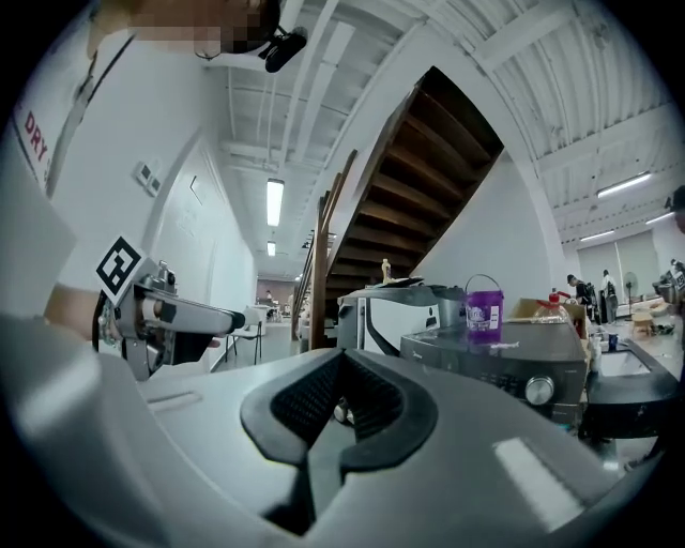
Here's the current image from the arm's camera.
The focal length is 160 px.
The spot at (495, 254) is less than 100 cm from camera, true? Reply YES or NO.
NO

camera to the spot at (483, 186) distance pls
139 cm.

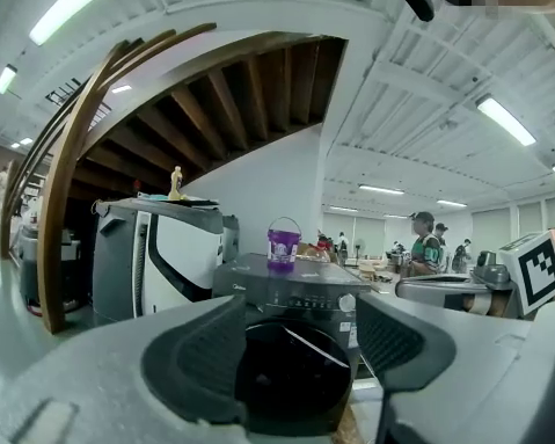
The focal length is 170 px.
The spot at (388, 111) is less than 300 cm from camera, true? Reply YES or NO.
YES

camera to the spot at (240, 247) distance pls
211 cm.

